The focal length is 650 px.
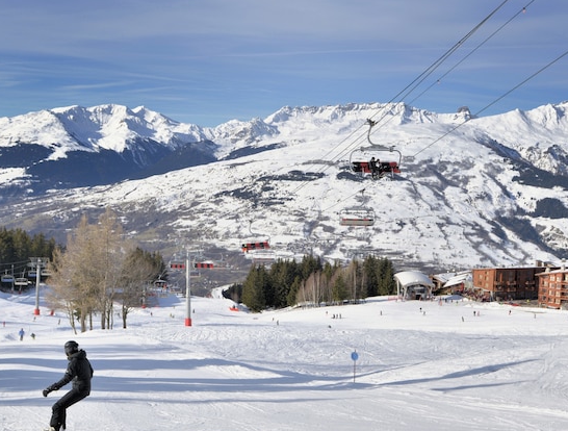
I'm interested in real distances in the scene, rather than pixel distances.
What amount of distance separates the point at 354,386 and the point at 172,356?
7.86 m

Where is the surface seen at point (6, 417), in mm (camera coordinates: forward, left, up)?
(13289, 5602, -4090)

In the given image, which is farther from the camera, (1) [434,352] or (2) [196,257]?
(2) [196,257]

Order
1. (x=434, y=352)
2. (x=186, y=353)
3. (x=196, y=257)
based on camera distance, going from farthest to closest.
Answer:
1. (x=196, y=257)
2. (x=434, y=352)
3. (x=186, y=353)

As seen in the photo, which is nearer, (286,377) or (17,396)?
(17,396)

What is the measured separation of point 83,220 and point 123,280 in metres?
7.10

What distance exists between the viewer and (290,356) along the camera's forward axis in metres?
30.3

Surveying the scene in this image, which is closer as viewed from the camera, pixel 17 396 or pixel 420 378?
pixel 17 396

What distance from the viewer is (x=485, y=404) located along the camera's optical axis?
2030 centimetres

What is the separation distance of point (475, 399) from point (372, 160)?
9.93 meters

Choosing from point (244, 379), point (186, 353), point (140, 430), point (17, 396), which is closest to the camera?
point (140, 430)

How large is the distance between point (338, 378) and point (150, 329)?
681 inches

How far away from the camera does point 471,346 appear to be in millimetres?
36771

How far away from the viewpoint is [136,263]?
54994mm

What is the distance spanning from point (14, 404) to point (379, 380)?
14352 millimetres

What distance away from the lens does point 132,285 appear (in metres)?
53.0

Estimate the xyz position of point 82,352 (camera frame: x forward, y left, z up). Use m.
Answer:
(11.22, 3.44, -2.34)

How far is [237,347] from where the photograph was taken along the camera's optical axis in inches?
1263

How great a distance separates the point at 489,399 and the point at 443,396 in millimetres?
1564

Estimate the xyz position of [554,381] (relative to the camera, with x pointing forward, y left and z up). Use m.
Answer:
(25.03, -10.49, -6.43)

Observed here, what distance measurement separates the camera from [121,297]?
5215 centimetres

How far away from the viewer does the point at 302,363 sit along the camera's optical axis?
28636 mm

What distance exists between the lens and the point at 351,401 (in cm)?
1893
